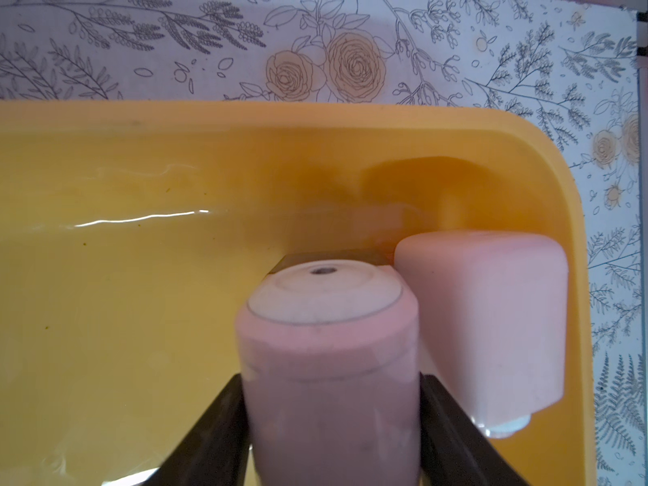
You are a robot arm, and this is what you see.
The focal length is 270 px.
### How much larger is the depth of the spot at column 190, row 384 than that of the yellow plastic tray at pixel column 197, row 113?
6.9 centimetres.

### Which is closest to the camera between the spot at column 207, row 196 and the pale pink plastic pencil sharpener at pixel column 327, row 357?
The pale pink plastic pencil sharpener at pixel column 327, row 357.

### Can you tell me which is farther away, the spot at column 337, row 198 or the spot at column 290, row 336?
The spot at column 337, row 198.

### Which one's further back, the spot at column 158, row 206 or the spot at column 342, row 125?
The spot at column 158, row 206.

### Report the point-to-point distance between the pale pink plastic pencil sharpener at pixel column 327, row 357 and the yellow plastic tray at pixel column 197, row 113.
7.2 centimetres.

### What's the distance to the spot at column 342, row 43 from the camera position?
16.1 centimetres.

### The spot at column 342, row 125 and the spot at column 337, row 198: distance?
6.9 centimetres.

